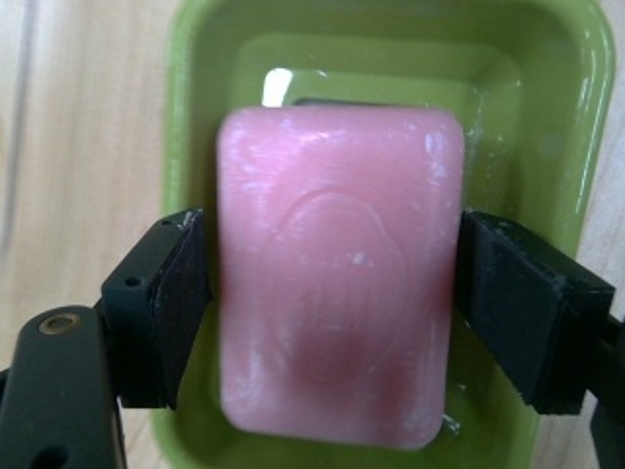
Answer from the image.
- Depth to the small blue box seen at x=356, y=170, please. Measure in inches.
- This image doesn't seem to have a small blue box in it.
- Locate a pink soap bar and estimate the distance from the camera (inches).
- x=340, y=272, 3.1 inches
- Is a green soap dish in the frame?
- yes
